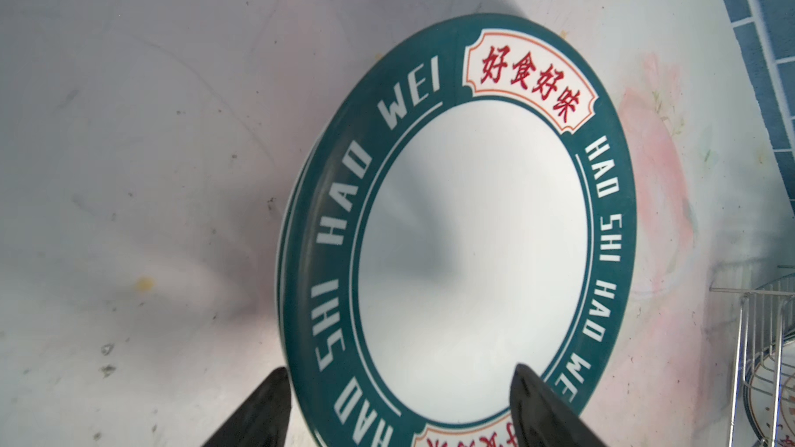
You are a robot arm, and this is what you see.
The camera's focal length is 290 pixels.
Query: In the wrist view, how should the gripper be shifted to sit in line with the frontmost plate at (458, 262)? Answer in centimeters.
Result: 2.9 right, 0.6 up
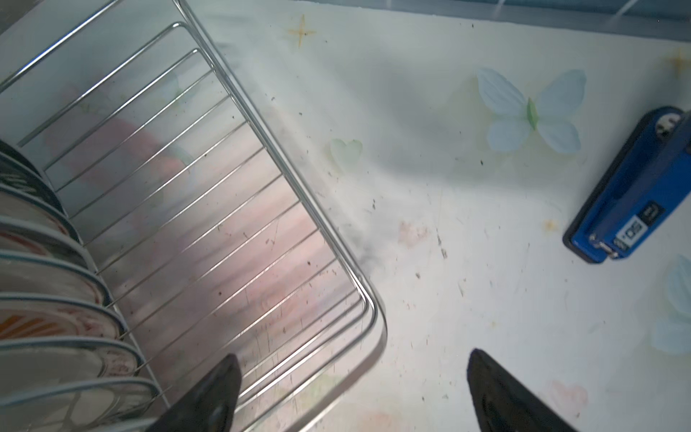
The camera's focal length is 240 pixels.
Query: In the wrist view, how should the gripper be shifted to sit in line with the blue stapler? Answer in centimeters.
Result: 22.9 right, 1.4 up
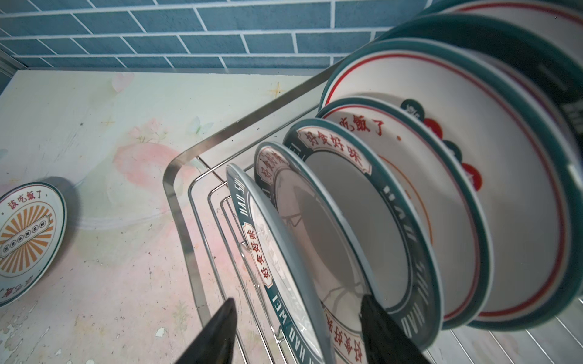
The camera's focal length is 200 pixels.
Query: In the wrist view, how should the gripper be shifted to sit in line with the plate at (428, 171)? Answer in centimeters.
Result: 7.4 right, 4.6 up
